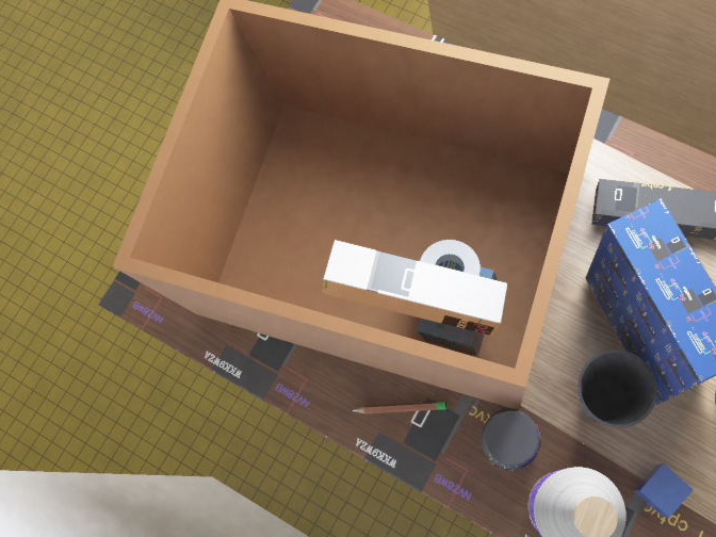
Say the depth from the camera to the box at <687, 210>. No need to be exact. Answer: 872 millimeters
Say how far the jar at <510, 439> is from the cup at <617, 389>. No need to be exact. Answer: 167 millimeters
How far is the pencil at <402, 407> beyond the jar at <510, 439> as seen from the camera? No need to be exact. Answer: 121 millimeters
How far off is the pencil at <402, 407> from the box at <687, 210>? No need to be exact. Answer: 388 millimeters
